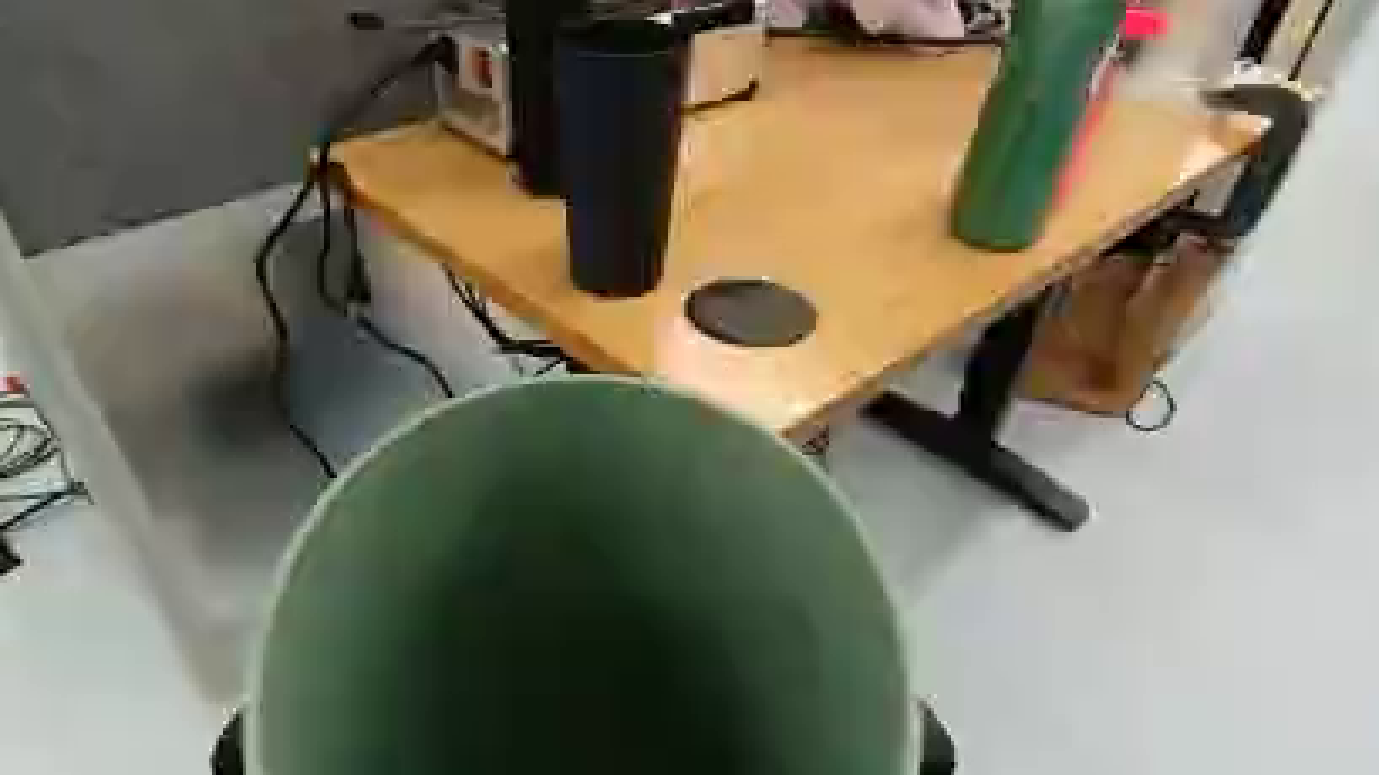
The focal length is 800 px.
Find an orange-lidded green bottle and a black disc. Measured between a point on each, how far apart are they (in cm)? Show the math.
Orange-lidded green bottle: at (1043, 106), depth ≈ 55.8 cm
Black disc: at (753, 315), depth ≈ 55.5 cm
Offset across the image ≈ 25.1 cm
Depth offset = 55.8 − 55.5 = 0.3 cm
Distance = √(offset across the image² + depth offset²) = √(25.1² + 0.3²) = 25.1 cm
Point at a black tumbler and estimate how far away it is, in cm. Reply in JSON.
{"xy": [622, 156], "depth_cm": 50.6}
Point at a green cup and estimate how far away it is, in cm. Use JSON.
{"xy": [581, 726], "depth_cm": 18.5}
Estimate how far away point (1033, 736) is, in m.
1.06
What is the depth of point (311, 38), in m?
0.79
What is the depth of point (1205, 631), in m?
1.19
